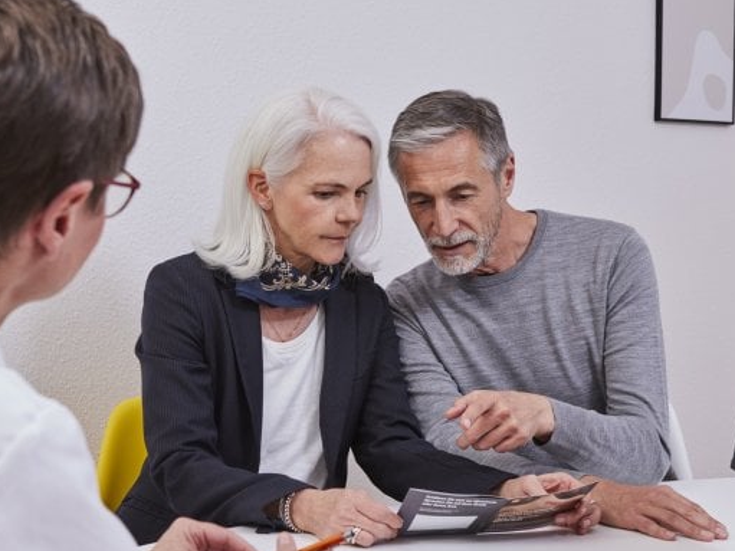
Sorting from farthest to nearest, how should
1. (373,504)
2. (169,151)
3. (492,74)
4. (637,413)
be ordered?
(492,74) > (169,151) > (637,413) > (373,504)

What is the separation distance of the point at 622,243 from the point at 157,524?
110cm

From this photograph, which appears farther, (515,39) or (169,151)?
(515,39)

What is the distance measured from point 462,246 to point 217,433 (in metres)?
0.63

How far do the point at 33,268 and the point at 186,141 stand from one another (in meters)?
1.48

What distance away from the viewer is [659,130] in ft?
10.1

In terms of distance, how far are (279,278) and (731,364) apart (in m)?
1.95

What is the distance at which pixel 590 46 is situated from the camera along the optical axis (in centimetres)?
292

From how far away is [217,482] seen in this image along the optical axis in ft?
5.18

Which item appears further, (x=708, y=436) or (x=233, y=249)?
(x=708, y=436)

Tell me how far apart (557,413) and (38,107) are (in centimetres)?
116

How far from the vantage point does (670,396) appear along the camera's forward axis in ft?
10.4

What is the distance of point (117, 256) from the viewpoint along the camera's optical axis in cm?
225

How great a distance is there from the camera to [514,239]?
2.14 m

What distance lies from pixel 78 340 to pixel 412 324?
30.4 inches

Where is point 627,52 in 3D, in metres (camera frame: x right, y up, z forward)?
(0.78, 0.67, 2.99)

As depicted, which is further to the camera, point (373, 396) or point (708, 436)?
point (708, 436)

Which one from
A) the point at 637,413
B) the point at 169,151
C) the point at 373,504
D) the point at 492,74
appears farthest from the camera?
the point at 492,74

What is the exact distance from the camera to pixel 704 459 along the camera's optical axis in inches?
128

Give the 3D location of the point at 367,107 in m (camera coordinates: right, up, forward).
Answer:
(0.00, 0.44, 2.57)

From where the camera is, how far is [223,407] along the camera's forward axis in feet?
5.98

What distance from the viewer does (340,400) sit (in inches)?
74.2

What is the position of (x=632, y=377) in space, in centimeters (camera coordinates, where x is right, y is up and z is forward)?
(51, -20, 192)
